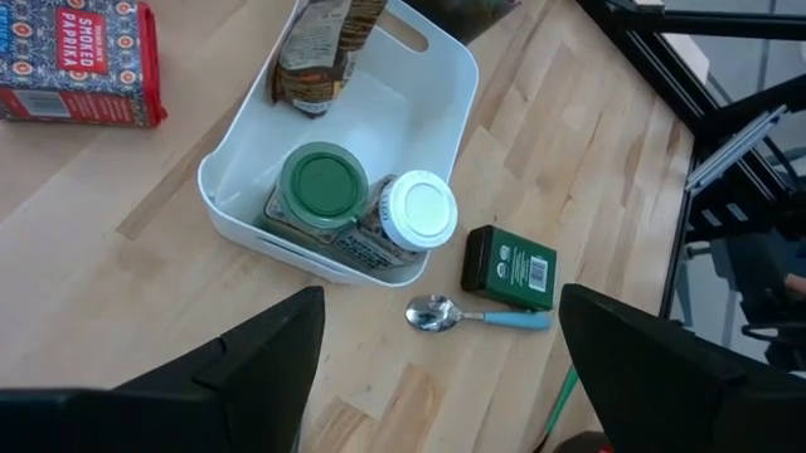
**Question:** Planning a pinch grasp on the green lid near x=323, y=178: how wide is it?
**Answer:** 42 mm.

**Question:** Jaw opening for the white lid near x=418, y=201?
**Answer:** 43 mm.

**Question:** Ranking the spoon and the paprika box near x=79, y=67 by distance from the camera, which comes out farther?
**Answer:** The spoon.

